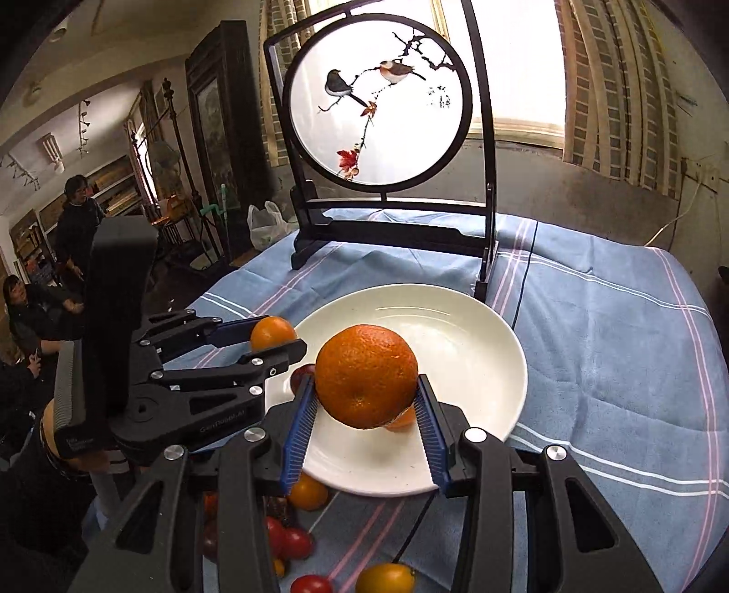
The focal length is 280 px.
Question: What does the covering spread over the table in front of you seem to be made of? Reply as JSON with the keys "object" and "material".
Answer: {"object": "table covering", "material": "woven fabric"}

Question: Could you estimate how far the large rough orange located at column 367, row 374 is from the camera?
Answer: approx. 10.3 centimetres

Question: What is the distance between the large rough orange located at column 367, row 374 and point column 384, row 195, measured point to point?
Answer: approx. 38.0 centimetres

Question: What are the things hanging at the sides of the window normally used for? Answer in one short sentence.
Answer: Curtains are normally used to block light and give privacy.

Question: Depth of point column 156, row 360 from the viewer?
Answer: approx. 12.0 centimetres

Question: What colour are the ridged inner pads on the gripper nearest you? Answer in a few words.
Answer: Blue.

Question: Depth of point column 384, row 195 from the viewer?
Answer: approx. 42.1 centimetres

